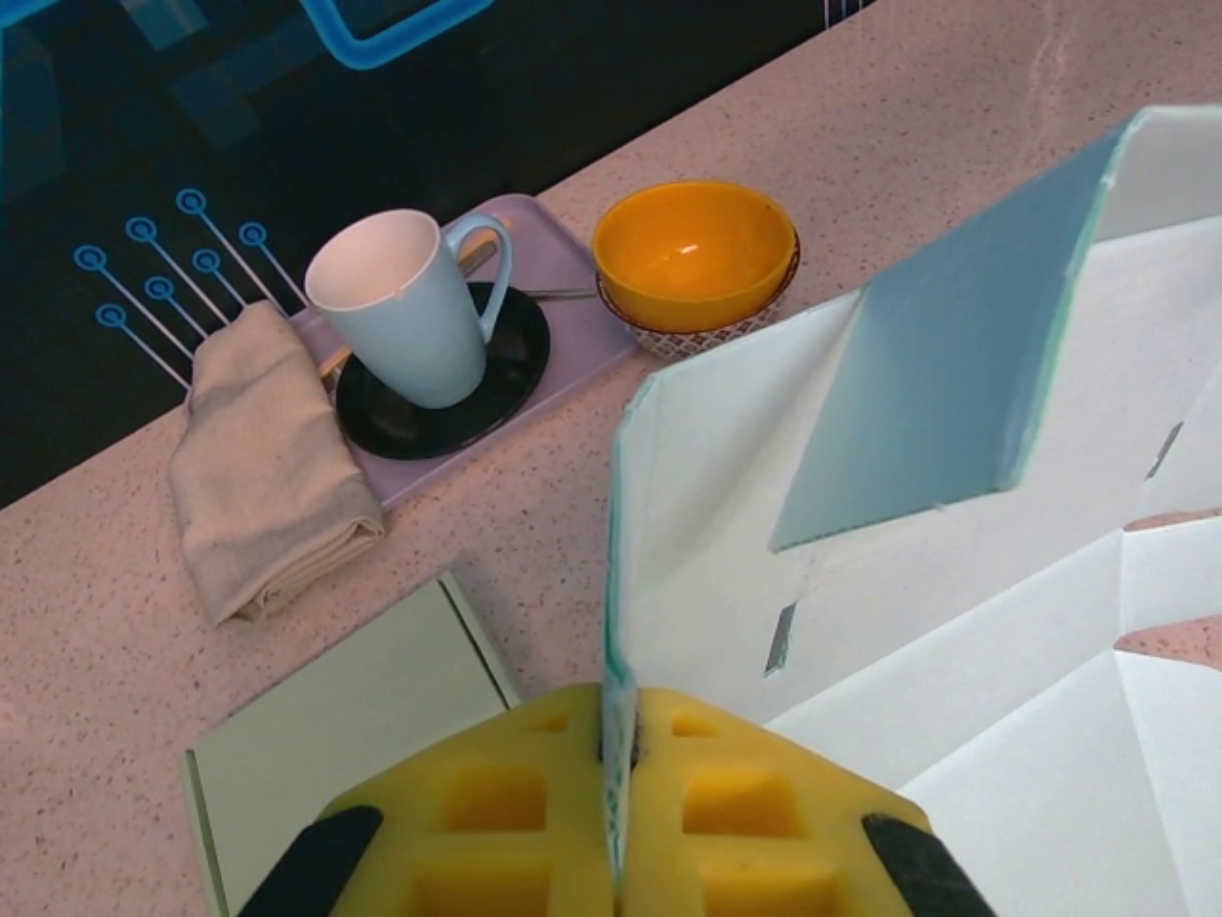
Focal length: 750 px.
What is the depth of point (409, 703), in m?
0.336
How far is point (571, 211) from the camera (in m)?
0.581
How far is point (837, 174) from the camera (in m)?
0.528
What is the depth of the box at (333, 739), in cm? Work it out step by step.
True size ≈ 15.3 cm
Edge pixels: (197, 842), (482, 628)
Apparent size = √((482 - 197)² + (842 - 628)²) = 356 px
Depth = focal length × true size / apparent size = 750 × 15.3 / 356 = 32.2 cm
